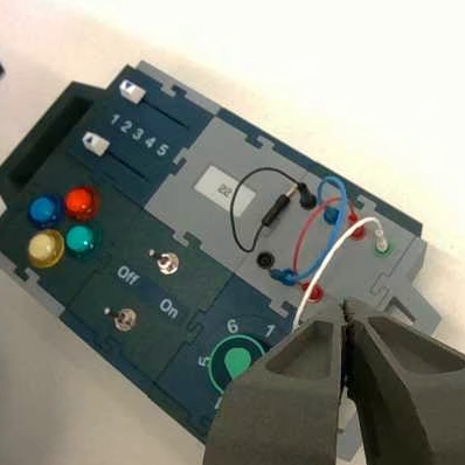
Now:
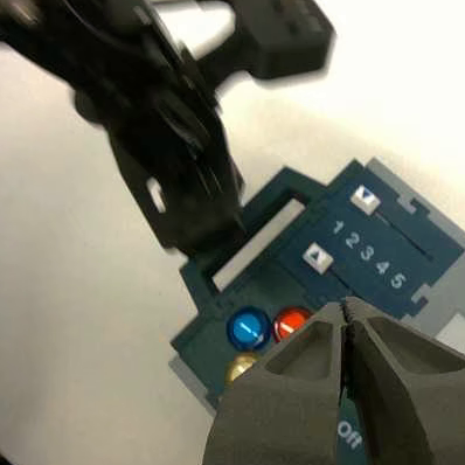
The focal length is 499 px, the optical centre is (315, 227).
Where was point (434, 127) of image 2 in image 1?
[450, 157]
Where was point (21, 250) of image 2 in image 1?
hidden
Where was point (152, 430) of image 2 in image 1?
out of view
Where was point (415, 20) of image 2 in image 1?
[428, 46]
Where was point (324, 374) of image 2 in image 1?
on the gripper
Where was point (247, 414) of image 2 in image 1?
on the gripper
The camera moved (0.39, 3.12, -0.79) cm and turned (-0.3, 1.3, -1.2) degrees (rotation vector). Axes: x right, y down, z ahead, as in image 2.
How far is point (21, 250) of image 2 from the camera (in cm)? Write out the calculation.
Match in image 1: hidden, so can't triangulate
Depth by eye ≈ 49.9 cm
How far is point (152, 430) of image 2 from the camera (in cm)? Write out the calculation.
Match in image 1: out of view, so can't triangulate
Depth by eye ≈ 43.2 cm
